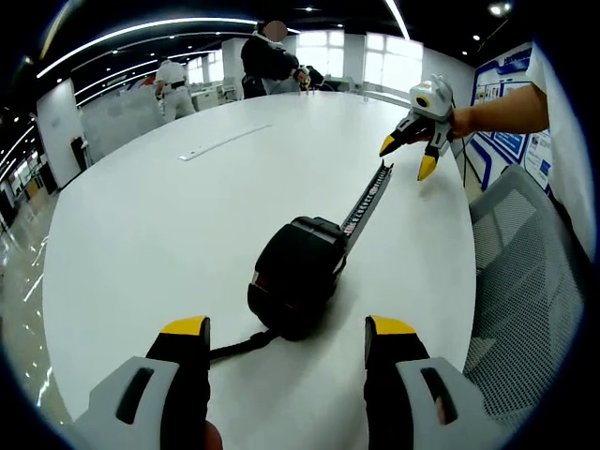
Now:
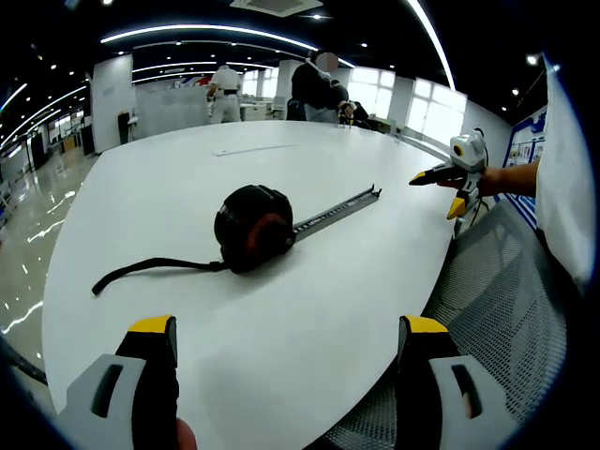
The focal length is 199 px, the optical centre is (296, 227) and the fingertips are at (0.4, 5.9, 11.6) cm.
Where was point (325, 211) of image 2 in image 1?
[352, 210]
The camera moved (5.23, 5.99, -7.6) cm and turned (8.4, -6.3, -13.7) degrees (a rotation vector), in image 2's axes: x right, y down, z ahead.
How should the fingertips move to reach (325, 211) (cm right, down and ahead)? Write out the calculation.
In image 1: (352, 210)
Lens distortion: small
With the camera's turn undone = (352, 210) rotated by (-8.4, 6.3, 13.7) degrees = (376, 256)
Parallax in x = 376 - 325 = 51 px
Pixels from centre = 376 - 296 = 80 px
Depth = (focal length · move right - pixels from centre · move ahead) / parallax = (199 · 5.23 - 80 · (-7.6)) / 51 = (1040.77 - (-608)) / 51 = 1648.77 / 51 = 32.3 cm
Right of the camera ≈ 4.9 cm
Down from the camera ≈ -2.7 cm
Offset = (right, down, depth) - fingertips = (4.9, -2.7, 32.3) - (0.4, 5.9, 11.6) = (4.5, -8.6, 20.7) cm
Would the fingertips close on that exact spot? no
